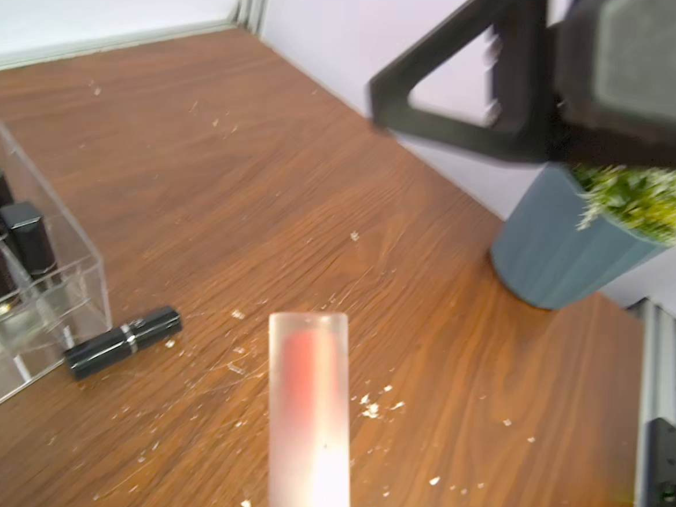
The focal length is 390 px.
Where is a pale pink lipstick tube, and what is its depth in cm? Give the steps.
Pixel: (309, 406)
Edge pixels: (269, 467), (348, 467)
Apparent size = 348 - 269 = 79 px
Actual size ≈ 1.7 cm
Depth = focal length × actual size / apparent size = 390 × 1.7 / 79 = 8.4 cm
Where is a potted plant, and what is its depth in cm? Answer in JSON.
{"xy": [591, 222], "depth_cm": 34.1}
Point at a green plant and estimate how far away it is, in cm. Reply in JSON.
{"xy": [645, 198], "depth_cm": 33.0}
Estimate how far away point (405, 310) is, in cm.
37.7
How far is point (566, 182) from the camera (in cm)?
35.3
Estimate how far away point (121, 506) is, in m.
0.223
